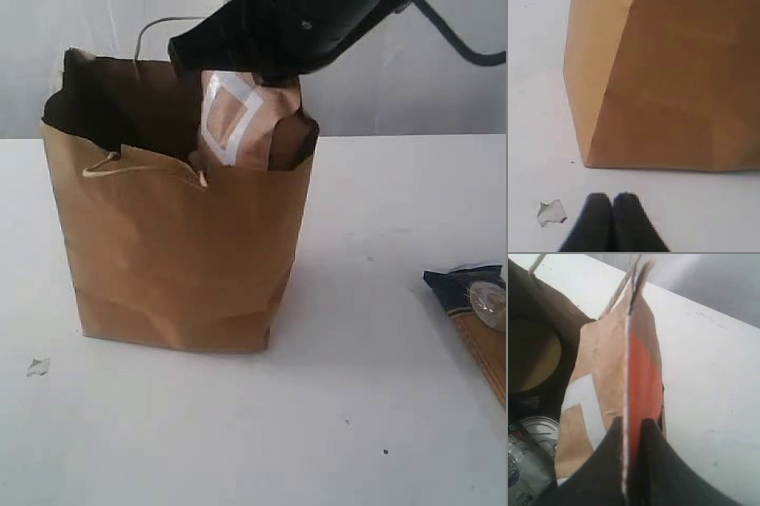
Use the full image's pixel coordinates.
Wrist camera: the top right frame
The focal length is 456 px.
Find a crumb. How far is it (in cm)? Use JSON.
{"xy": [552, 212], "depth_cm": 31.2}
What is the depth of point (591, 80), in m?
0.330
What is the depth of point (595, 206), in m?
0.108
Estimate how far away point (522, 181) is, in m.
0.330
